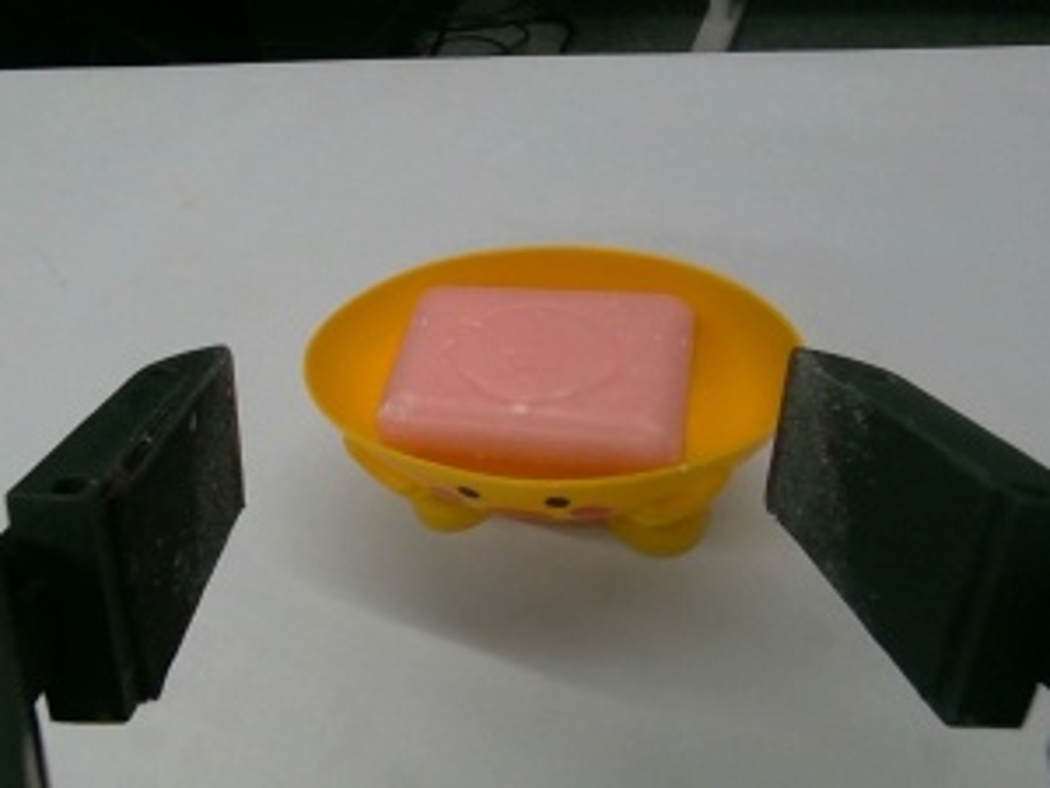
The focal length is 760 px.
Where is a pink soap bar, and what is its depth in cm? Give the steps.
Position in the image: (540, 376)
Edges: (394, 377), (688, 387)
Size in the image = sqrt((688 - 394)^2 + (387 - 377)^2) = 294 px
Physical size: about 7.2 cm
Distance = focal length * physical size / size in the image = 760 * 7.2 / 294 = 18.6 cm
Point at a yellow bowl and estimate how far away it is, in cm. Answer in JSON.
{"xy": [649, 502], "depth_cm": 17.3}
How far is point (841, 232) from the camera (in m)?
0.266
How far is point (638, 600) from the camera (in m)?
0.204
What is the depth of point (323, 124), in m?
0.390
